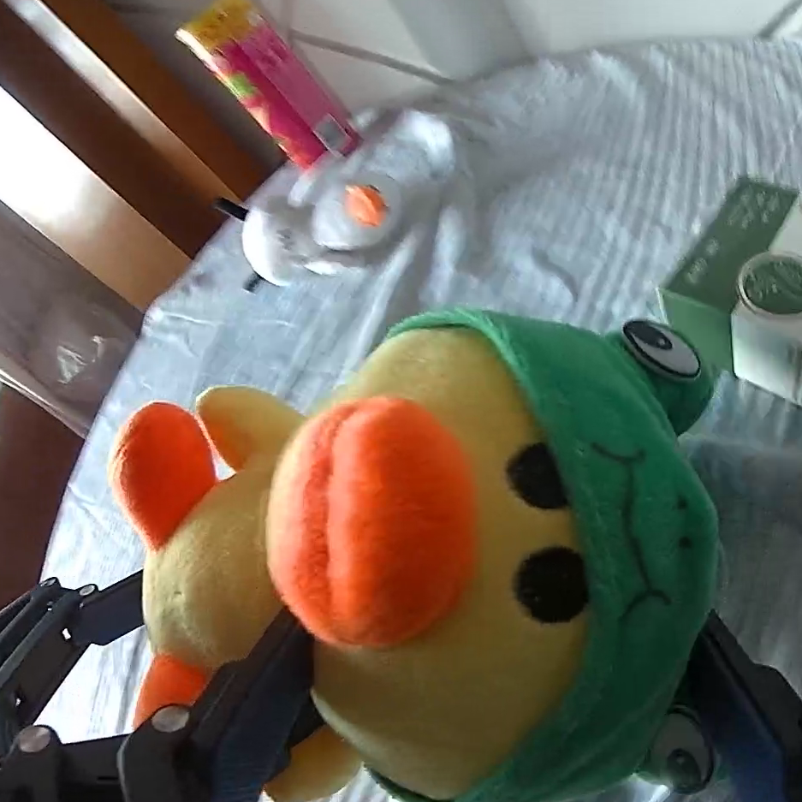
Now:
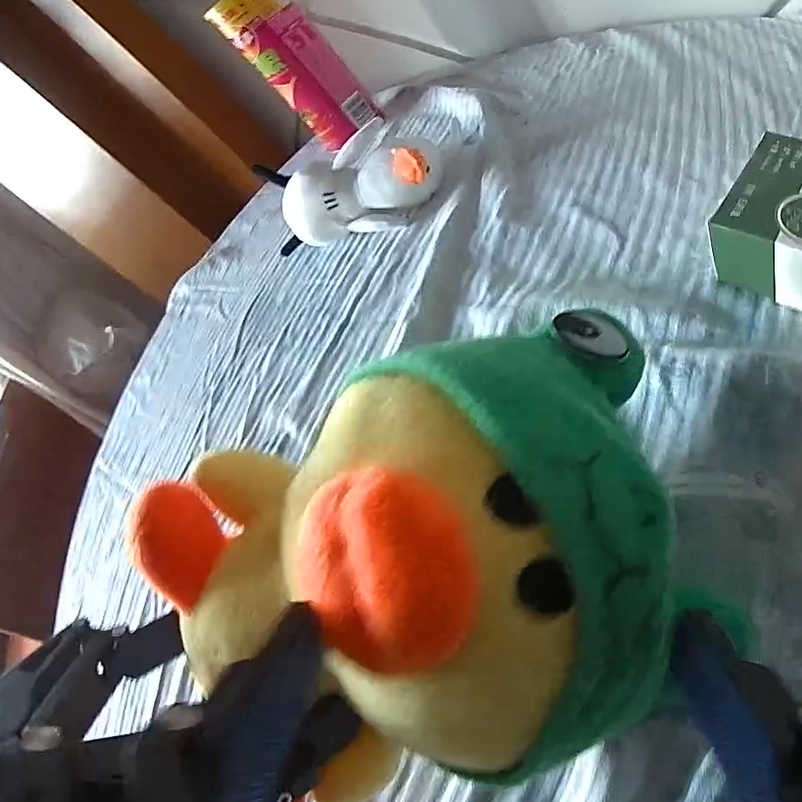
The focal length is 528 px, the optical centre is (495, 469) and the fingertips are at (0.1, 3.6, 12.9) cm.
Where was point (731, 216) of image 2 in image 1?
[686, 280]
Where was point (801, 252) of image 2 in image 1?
[762, 327]
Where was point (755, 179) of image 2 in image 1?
[719, 235]
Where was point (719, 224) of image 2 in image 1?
[671, 291]
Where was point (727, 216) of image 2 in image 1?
[682, 280]
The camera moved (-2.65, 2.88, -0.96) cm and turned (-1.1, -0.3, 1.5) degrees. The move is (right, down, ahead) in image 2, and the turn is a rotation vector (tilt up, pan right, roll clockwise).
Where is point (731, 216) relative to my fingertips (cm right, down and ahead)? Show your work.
Same point in image 1: (686, 280)
Lens distortion: too large to triangulate
Depth ≈ 17.2 cm
Right of the camera ≈ 9.1 cm
Down from the camera ≈ -9.8 cm
From the fingertips = (right, down, depth) - fingertips = (9.1, -9.8, 17.2) - (0.1, 3.6, 12.9) = (9.0, -13.4, 4.3) cm
Between the fingers? no
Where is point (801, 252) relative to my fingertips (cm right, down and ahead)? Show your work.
Same point in image 1: (762, 327)
Lens distortion: too large to triangulate
Depth ≈ 15.5 cm
Right of the camera ≈ 11.0 cm
Down from the camera ≈ -7.8 cm
From the fingertips = (right, down, depth) - fingertips = (11.0, -7.8, 15.5) - (0.1, 3.6, 12.9) = (10.9, -11.4, 2.6) cm
Between the fingers? no
